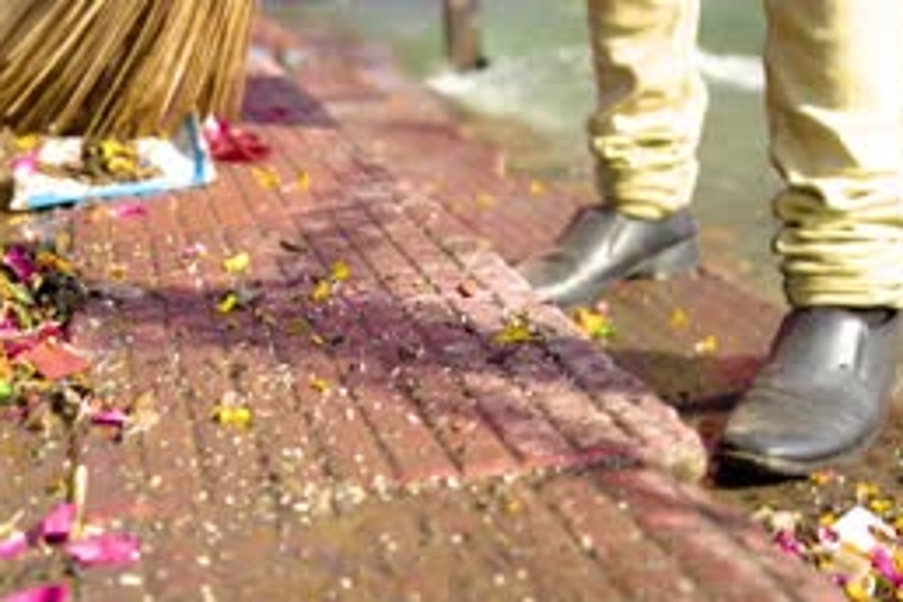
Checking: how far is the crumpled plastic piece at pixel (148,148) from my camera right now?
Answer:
2.11 metres
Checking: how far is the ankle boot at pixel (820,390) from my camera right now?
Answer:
1.49 metres
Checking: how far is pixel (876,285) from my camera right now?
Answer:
1.50 metres
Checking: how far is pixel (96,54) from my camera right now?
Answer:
2.13 metres
